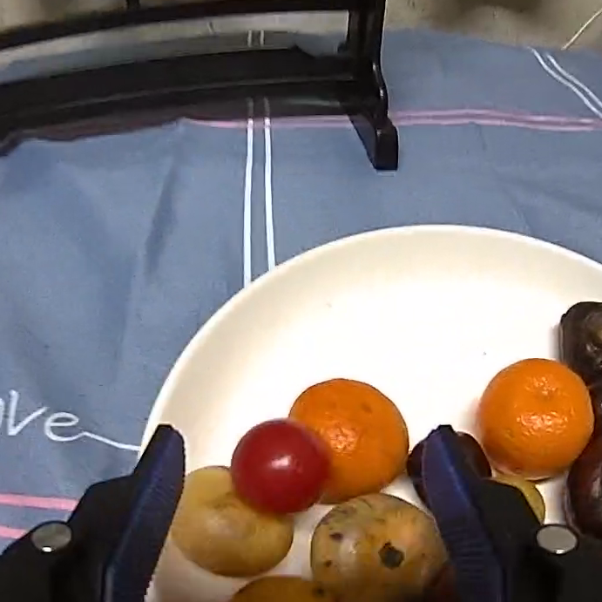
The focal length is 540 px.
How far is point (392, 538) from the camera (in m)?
0.150
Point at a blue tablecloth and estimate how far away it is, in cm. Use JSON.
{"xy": [41, 286], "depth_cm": 26.8}
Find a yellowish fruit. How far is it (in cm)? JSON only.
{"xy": [228, 523], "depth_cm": 15.0}
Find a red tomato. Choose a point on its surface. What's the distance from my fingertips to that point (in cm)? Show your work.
Where the fingertips would meet: at (300, 436), depth ≈ 13.1 cm
Red tomato: at (280, 466), depth ≈ 14.8 cm
Forward = object depth - fingertip depth = 14.8 - 13.1 = 1.7 cm
Right of the fingertips ≈ -0.6 cm
Down from the fingertips ≈ 1.4 cm
Total distance = sqrt(forward^2 + right^2 + down^2) = sqrt(1.7^2 + (-0.6)^2 + 1.4^2) = 2.3 cm
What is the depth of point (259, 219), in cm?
32.4
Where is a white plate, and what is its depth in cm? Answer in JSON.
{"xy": [389, 303], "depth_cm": 24.8}
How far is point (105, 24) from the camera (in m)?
0.330
